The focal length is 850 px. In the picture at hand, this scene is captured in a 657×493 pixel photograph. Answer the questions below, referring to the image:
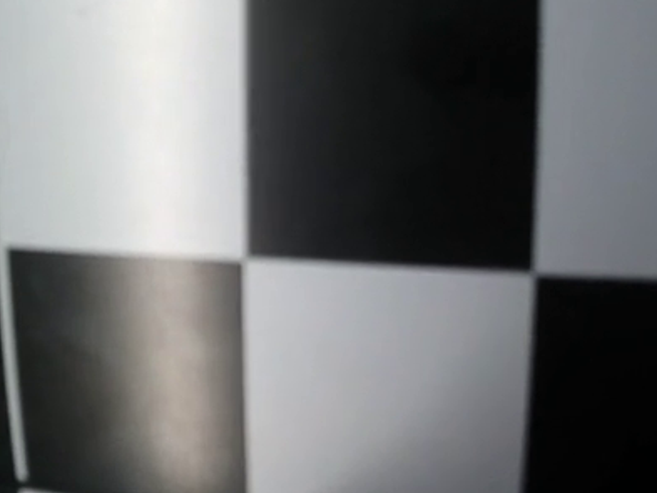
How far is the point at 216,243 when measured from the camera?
9.5 cm

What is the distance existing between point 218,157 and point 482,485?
0.047 m

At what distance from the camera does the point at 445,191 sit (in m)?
0.088

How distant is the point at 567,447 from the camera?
0.090m

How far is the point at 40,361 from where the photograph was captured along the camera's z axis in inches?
4.09

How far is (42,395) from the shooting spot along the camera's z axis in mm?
105

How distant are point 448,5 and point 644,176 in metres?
0.026

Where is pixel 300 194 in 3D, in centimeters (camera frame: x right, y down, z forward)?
(-0.3, -0.6, 9.1)

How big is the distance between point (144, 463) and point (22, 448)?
0.018m

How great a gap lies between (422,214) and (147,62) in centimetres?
3.5

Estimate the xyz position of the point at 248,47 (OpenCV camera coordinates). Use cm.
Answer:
(-0.9, -2.1, 9.0)

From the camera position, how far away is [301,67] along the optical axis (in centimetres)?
8.9

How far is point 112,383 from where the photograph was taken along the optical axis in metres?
0.102

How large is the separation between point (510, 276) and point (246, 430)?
3.5 cm

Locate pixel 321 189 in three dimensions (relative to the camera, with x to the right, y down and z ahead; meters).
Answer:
(-0.001, -0.006, 0.091)

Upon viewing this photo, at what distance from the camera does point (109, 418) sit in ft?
0.337

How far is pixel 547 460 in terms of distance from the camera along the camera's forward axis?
9.0 centimetres

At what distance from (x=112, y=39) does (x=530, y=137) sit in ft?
0.156
